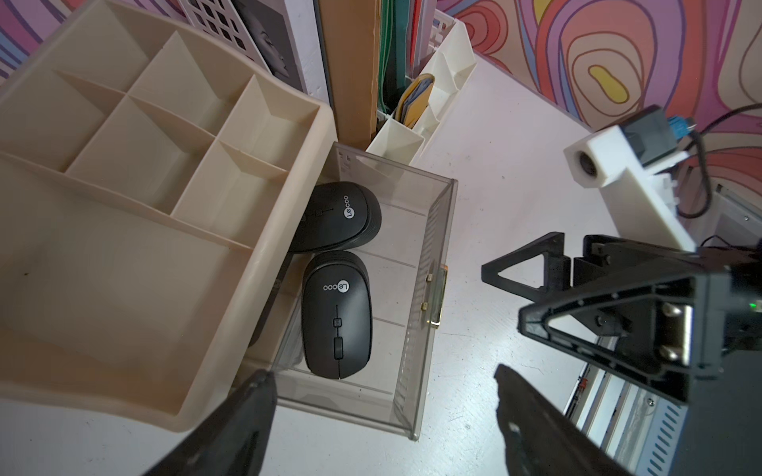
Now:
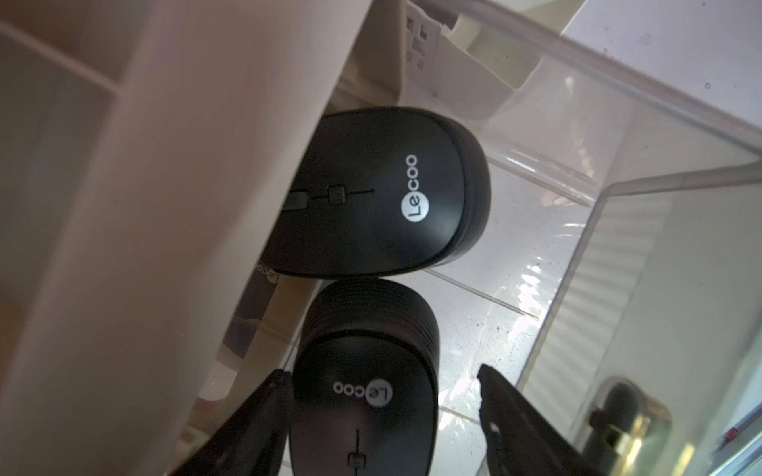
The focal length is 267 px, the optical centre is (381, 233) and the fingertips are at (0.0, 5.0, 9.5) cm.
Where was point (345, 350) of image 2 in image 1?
[325, 272]
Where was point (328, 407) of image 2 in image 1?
[321, 297]
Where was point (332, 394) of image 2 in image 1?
[323, 291]
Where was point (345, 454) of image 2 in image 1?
[331, 318]
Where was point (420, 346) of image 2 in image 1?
[358, 268]
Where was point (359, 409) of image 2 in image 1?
[336, 295]
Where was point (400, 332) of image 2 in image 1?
[349, 264]
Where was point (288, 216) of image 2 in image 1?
[300, 225]
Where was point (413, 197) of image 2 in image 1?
[348, 209]
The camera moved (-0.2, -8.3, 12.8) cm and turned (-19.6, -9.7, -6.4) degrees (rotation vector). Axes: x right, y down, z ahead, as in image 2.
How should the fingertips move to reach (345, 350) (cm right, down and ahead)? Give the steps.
In image 1: (325, 272)
Lens distortion: small
With the camera's turn undone = (325, 272) rotated by (19.6, 9.7, 6.4) degrees = (372, 176)
Disparity in y = 176 - 350 = -174 px
Pixels from centre = 176 - 233 = -57 px
Depth = (focal length * move down - pixels from centre * move ahead) / disparity = (267 * (-8.3) - (-57) * 12.8) / (-174) = (-2216.1 - (-729.6)) / (-174) = -1486.5 / (-174) = 8.5 cm
Right of the camera: about -1.2 cm
Down from the camera: about 3.5 cm
Offset = (right, down, depth) - fingertips = (-1.2, 3.5, 8.5) - (0.0, 5.0, 9.5) = (-1.2, -1.5, -1.0) cm
Between the fingers? no
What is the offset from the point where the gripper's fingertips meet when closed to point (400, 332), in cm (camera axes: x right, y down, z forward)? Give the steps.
In image 1: (349, 264)
Lens distortion: small
With the camera's turn undone = (349, 264) rotated by (19.6, 9.7, 6.4) degrees = (396, 170)
Disparity in y = 170 - 332 = -162 px
Pixels from centre = 170 - 233 = -63 px
Depth = (focal length * move down - pixels from centre * move ahead) / disparity = (267 * (-8.3) - (-63) * 12.8) / (-162) = (-2216.1 - (-806.4)) / (-162) = -1409.7 / (-162) = 8.7 cm
Right of the camera: about 0.6 cm
Down from the camera: about 3.0 cm
Offset = (right, down, depth) - fingertips = (0.6, 3.0, 8.7) - (0.0, 5.0, 9.5) = (0.6, -2.0, -0.8) cm
Between the fingers? no
